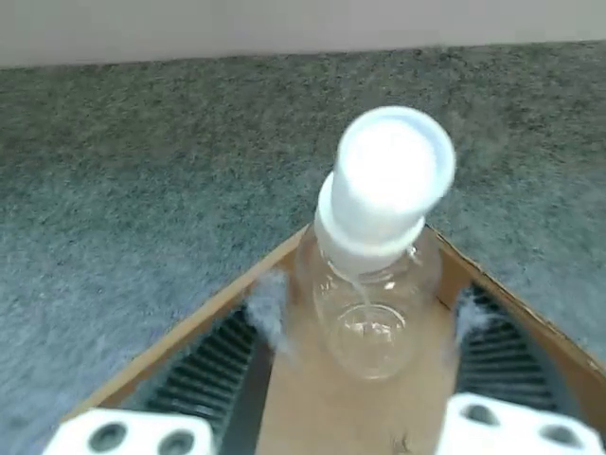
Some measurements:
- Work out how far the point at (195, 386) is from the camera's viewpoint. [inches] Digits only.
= 3.6
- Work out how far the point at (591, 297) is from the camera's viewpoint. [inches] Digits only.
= 7.6
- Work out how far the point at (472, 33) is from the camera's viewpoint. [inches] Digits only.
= 10.0
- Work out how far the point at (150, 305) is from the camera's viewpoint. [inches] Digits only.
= 8.9
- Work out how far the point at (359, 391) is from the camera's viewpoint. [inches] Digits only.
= 7.4
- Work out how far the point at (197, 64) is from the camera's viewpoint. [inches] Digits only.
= 12.6
